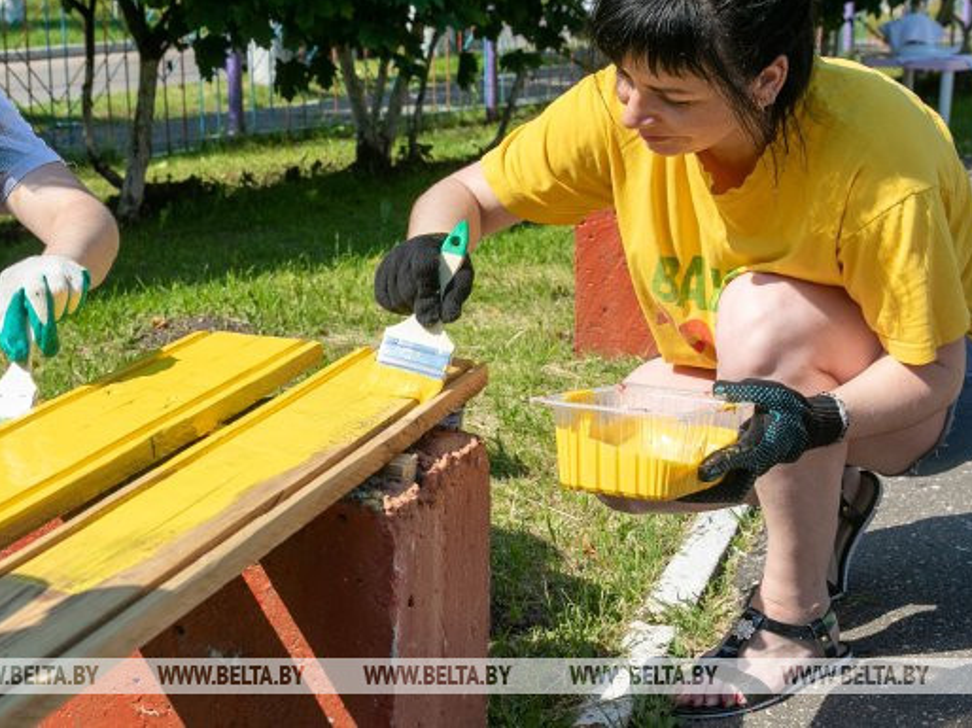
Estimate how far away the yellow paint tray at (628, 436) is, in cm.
243.2
